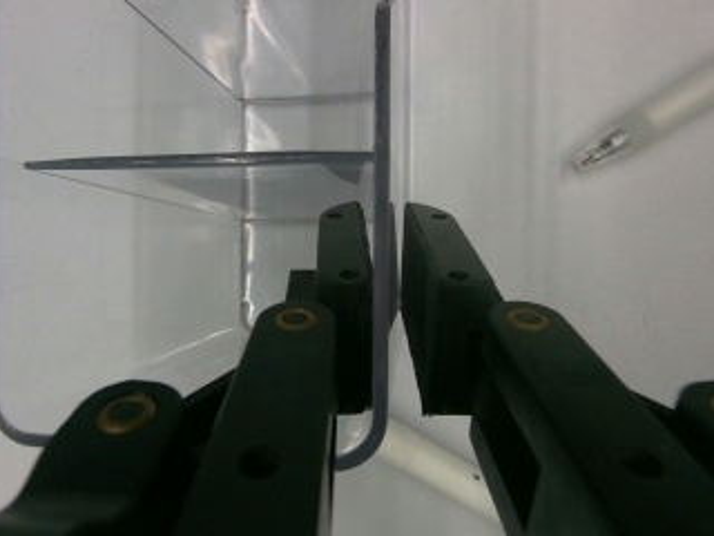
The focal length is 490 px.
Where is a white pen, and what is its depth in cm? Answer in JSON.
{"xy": [710, 83], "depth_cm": 14.8}
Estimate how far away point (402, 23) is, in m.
0.16
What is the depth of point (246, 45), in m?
0.17
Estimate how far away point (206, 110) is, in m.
0.18
